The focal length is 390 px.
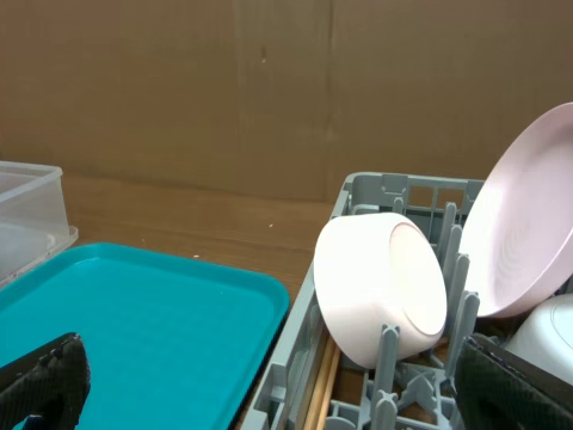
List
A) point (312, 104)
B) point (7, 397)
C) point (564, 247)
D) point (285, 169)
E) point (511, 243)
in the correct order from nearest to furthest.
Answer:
point (7, 397), point (564, 247), point (511, 243), point (312, 104), point (285, 169)

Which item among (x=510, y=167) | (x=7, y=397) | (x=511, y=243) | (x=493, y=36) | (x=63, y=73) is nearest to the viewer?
(x=7, y=397)

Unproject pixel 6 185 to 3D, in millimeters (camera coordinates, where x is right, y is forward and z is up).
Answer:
(-394, 523, 41)

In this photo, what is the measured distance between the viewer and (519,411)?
74 mm

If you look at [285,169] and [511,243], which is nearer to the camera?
[511,243]

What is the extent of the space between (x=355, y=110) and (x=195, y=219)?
289 mm

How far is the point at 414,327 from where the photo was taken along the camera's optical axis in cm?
24.2

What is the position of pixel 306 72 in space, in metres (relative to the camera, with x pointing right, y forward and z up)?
(0.028, 0.565, 0.208)

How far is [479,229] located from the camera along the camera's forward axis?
0.386m

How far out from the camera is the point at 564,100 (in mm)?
490

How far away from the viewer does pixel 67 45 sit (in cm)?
67.6

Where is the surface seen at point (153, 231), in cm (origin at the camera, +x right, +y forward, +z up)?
(-19.5, 55.9, -2.4)

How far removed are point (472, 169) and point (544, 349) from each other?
37.4 cm

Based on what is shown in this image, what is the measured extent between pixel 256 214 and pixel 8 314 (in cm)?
34.3

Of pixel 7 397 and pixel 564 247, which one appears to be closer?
pixel 7 397

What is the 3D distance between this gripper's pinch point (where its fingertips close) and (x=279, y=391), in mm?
122

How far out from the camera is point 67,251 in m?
0.470

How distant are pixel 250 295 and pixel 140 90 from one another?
0.450m

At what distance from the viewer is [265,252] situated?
0.501 metres

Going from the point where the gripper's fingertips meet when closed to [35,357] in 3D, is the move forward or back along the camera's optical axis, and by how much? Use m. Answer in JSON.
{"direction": "back", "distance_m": 0.019}

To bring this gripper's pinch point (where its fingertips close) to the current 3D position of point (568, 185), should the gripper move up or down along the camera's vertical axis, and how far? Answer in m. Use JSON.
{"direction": "up", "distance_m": 0.056}

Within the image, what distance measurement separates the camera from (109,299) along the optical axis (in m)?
0.407

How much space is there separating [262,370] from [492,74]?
17.86 inches

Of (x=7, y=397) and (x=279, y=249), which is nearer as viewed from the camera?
(x=7, y=397)

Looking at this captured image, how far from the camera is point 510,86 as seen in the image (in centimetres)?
50.0

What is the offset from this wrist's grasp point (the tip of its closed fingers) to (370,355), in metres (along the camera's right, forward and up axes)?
(0.058, 0.157, -0.056)

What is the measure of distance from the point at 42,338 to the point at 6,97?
66.6cm
